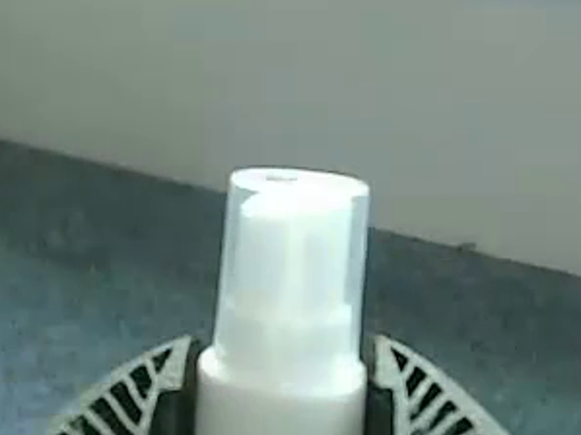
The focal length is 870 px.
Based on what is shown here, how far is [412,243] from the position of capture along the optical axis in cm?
61.1

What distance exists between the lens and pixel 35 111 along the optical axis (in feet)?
2.133

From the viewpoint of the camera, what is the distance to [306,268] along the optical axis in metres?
0.113

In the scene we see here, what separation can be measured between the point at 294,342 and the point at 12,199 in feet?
1.765

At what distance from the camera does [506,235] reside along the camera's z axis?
1.968 feet

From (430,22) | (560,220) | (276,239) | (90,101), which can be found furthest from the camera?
(90,101)

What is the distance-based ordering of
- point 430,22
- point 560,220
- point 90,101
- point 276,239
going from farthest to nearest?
point 90,101 → point 560,220 → point 430,22 → point 276,239

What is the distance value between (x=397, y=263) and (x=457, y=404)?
485 mm

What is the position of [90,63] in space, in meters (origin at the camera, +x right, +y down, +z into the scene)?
(-0.140, -0.108, 0.608)

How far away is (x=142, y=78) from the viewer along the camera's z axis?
0.603m

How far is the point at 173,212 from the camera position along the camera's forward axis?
0.618m

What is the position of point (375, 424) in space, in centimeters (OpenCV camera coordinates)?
(1.2, 2.8, 12.1)

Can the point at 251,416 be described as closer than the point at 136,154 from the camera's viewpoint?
Yes

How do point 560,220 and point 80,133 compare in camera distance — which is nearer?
point 560,220

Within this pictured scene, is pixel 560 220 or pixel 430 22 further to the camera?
pixel 560 220

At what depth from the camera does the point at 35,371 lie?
50.1 centimetres

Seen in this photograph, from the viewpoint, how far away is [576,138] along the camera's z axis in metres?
0.540

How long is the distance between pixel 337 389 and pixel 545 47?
0.433 meters

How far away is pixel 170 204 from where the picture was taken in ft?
2.044

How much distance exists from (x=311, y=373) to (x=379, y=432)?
1.4 cm

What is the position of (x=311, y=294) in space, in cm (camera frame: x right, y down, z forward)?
(0.3, 1.0, 11.5)

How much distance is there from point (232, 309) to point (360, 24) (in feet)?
1.430

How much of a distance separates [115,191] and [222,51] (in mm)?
135
